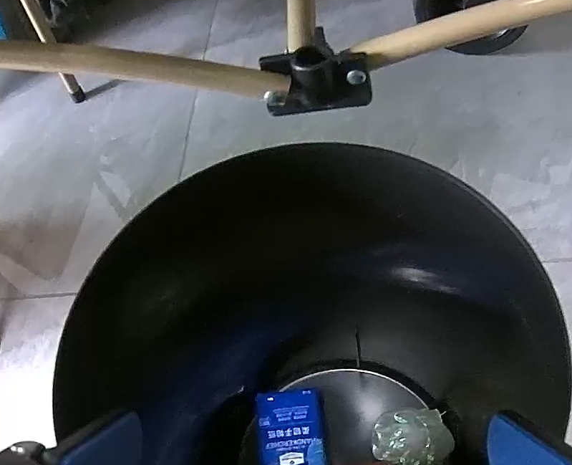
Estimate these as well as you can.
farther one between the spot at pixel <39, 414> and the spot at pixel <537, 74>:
The spot at pixel <537, 74>.
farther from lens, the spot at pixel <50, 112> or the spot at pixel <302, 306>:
The spot at pixel <50, 112>.
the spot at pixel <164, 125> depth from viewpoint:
28 inches.
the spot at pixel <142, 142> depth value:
28 inches.
